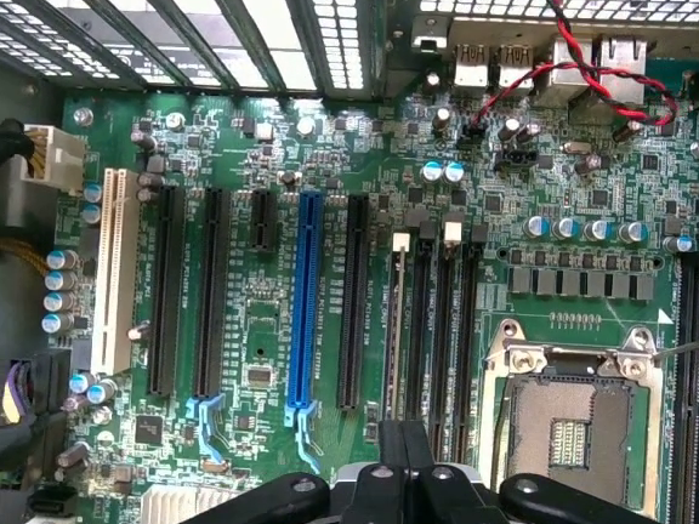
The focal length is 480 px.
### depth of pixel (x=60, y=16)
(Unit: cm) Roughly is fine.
15

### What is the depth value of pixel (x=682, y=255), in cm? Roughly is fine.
20

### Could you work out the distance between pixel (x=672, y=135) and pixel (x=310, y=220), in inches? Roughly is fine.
6

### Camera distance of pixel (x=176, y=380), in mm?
212

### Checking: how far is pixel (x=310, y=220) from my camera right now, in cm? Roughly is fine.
20

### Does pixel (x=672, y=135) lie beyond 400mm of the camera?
no

